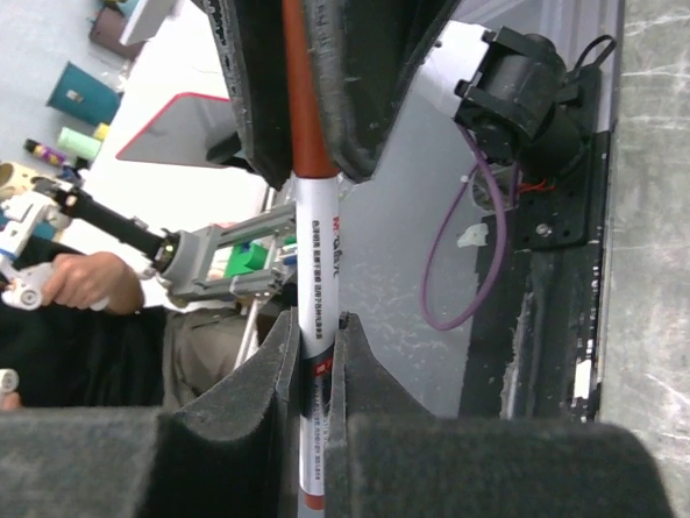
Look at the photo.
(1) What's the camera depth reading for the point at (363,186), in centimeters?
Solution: 74.8 cm
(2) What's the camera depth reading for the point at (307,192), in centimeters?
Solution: 11.1 cm
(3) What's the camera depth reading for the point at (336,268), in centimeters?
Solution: 12.1 cm
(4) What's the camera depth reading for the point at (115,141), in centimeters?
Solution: 236.1 cm
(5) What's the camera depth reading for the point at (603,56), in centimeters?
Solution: 50.4 cm
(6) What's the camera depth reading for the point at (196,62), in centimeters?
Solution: 265.2 cm
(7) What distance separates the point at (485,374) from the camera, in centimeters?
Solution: 46.5 cm
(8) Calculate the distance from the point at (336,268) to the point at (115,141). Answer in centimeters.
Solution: 254.7 cm
